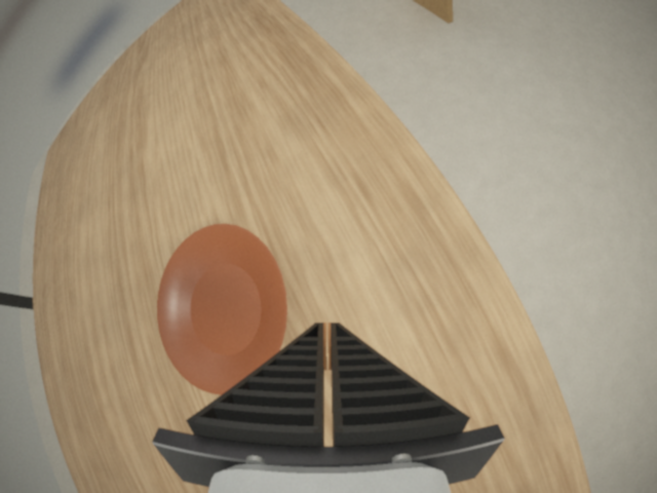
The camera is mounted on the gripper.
Quick one: depth of the plate at (221, 306) (mm)?
=> ~235 millimetres
Quick one: depth of the spot at (644, 282) (mm)?
=> ~674 millimetres
Quick one: depth of the spot at (137, 279) (mm)?
=> ~287 millimetres
Quick one: depth of the spot at (89, 387) (mm)?
=> ~292 millimetres
Quick one: depth of the spot at (50, 182) (mm)?
=> ~505 millimetres
Quick one: depth of the spot at (605, 135) (mm)?
=> ~828 millimetres
Quick one: depth of the spot at (512, 128) (mm)?
=> ~988 millimetres
distance camera the spot at (95, 205)
Report lengths in mm.
=> ~362 millimetres
